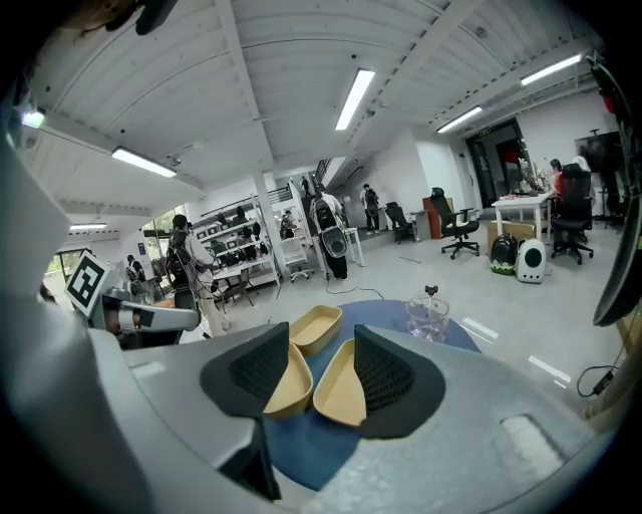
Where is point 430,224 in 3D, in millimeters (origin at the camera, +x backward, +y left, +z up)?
(-3081, -2530, 665)

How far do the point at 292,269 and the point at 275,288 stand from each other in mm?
858

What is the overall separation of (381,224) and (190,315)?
5075 mm

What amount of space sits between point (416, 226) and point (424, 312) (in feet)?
11.66

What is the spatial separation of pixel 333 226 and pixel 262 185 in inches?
89.39

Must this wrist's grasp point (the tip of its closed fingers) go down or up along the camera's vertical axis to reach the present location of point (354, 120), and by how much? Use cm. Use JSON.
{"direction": "up", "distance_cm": 271.8}

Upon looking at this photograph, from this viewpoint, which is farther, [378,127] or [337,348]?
[378,127]

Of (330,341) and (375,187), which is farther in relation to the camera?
(375,187)

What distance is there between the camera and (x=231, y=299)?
112.42 inches

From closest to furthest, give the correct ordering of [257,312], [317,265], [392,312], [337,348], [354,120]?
[337,348] < [392,312] < [257,312] < [354,120] < [317,265]

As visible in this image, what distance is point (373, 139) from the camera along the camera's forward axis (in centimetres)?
322.7

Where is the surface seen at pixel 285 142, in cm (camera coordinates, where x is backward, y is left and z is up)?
(-268.9, 75.2, 228.0)

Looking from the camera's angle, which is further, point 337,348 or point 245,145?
point 245,145

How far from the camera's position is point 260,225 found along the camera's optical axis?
9.848ft

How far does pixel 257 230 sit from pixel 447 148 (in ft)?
17.14

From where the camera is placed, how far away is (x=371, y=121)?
7.953ft

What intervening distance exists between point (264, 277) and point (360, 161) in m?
4.66

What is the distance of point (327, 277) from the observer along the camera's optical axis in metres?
2.54

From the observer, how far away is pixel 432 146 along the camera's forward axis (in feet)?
9.35

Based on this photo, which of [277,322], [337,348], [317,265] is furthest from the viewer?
[317,265]

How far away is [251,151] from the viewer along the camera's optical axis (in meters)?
2.61

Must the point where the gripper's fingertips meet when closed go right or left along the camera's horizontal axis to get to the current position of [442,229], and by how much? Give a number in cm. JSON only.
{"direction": "right", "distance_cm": 194.5}

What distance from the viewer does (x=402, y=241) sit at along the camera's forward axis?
3721mm

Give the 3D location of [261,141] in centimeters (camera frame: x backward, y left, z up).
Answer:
(-224.6, 107.6, 198.6)

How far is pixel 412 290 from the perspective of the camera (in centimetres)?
155.7

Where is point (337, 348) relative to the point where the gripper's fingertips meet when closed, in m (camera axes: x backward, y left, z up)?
(-0.230, -0.045, -0.182)

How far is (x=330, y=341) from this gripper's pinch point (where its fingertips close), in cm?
31.2
